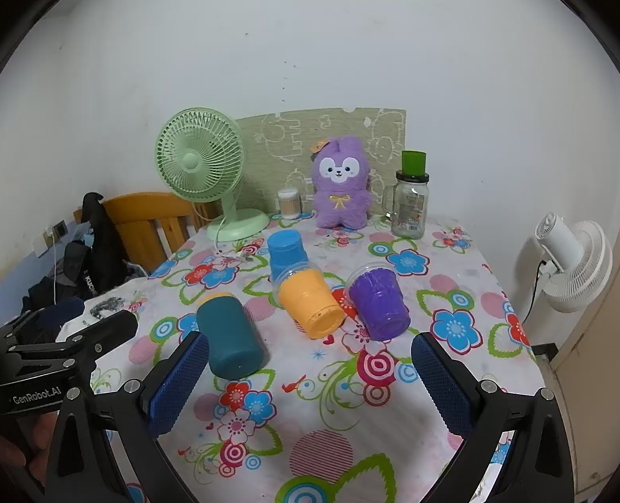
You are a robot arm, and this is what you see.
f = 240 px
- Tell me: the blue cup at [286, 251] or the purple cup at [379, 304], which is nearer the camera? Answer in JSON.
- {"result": "purple cup"}
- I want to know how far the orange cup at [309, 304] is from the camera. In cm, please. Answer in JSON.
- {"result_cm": 28.2}
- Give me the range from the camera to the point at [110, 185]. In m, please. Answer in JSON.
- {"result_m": 0.752}
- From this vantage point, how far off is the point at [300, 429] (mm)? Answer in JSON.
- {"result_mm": 192}
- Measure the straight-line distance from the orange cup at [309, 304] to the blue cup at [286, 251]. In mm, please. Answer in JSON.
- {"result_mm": 105}
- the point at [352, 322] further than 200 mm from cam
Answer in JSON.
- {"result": true}
